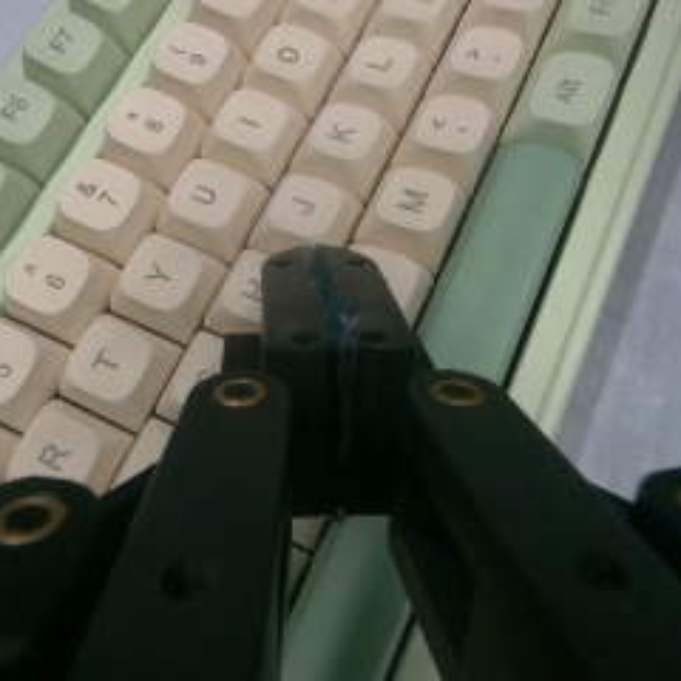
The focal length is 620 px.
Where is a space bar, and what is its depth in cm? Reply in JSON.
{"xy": [492, 276], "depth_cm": 11.1}
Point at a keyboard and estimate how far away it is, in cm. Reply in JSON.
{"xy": [194, 134], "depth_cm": 12.8}
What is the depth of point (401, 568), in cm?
8.4
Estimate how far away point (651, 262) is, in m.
0.136
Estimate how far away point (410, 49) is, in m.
0.129
